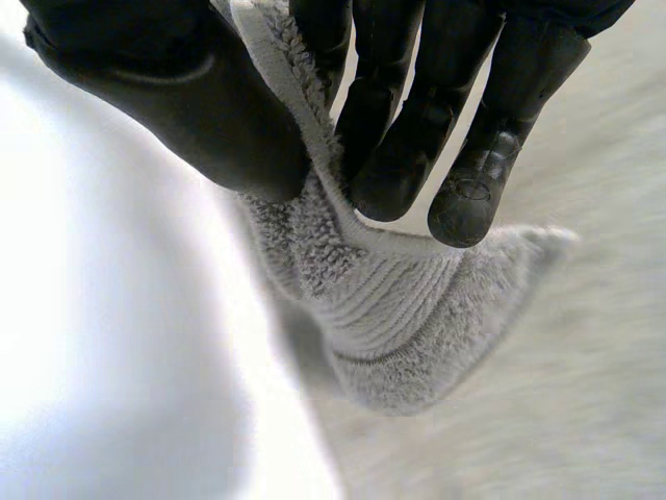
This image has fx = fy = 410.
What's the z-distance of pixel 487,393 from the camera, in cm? 53.5 centimeters
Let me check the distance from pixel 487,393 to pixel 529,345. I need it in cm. 8.3 centimeters
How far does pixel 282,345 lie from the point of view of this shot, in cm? 68.3 centimeters
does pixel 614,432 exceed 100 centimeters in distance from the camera no
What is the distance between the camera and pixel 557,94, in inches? 23.0 inches
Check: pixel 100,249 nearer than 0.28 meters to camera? no
